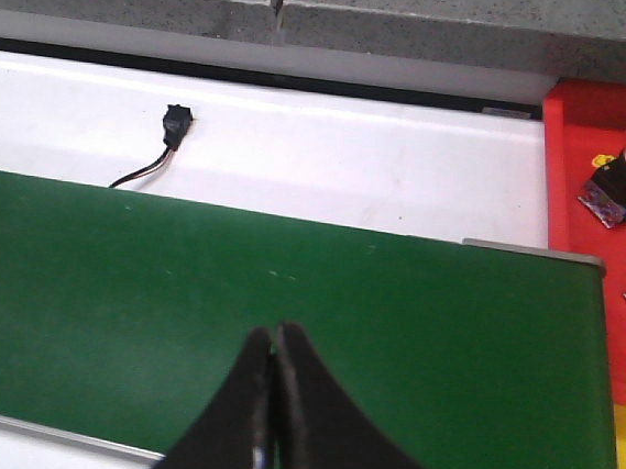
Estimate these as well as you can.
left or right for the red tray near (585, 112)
Right, judging by the image.
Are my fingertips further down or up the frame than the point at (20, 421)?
The fingertips are further up in the frame.
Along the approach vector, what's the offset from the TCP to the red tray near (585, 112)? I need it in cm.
34 cm or so.
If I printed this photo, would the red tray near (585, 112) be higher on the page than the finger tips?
Yes.
